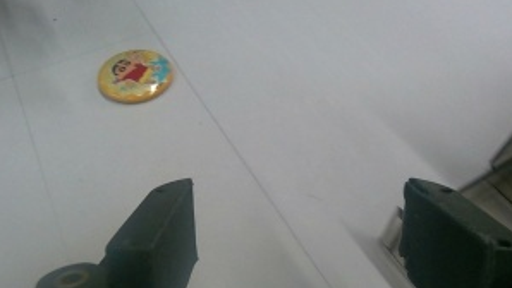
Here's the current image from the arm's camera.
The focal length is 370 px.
Operator: Judging by the image, how wide do you think the round yellow glittery badge is?
Robot: 4.4cm.
Operator: the depth at the round yellow glittery badge?
Robot: 22.1cm.
